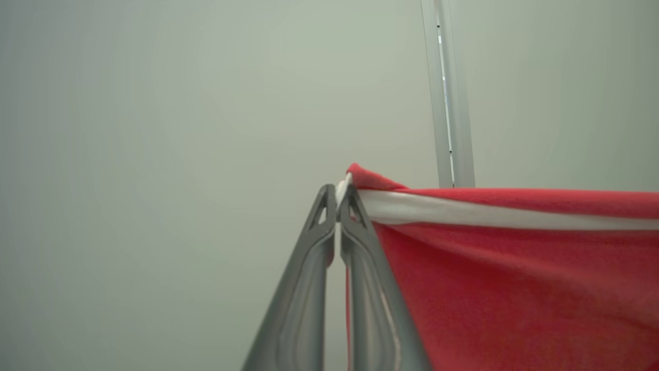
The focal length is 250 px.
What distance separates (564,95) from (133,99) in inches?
34.51

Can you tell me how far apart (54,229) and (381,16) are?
77.3 centimetres

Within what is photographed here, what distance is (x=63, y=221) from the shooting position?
0.46 metres

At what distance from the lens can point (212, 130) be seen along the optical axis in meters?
0.48

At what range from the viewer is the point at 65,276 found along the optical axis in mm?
461

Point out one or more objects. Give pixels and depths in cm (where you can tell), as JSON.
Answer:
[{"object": "soft red garment", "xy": [515, 288]}, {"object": "pale wall", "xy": [154, 129], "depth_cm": 46.8}]

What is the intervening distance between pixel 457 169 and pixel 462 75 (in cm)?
19.4

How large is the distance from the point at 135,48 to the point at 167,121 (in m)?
0.15

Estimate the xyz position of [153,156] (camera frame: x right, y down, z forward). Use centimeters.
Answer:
(-33.0, -3.9, 46.7)

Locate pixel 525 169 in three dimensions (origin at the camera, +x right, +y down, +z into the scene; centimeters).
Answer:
(40.5, -1.7, 50.8)

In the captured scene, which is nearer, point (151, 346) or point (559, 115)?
point (151, 346)

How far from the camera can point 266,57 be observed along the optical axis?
1.604 ft

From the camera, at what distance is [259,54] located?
48.7 cm

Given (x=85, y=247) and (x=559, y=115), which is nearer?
(x=85, y=247)

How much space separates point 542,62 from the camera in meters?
0.52

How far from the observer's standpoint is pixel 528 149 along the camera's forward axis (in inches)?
20.04

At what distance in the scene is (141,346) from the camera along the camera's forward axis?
0.47 meters

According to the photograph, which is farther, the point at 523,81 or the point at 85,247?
the point at 523,81
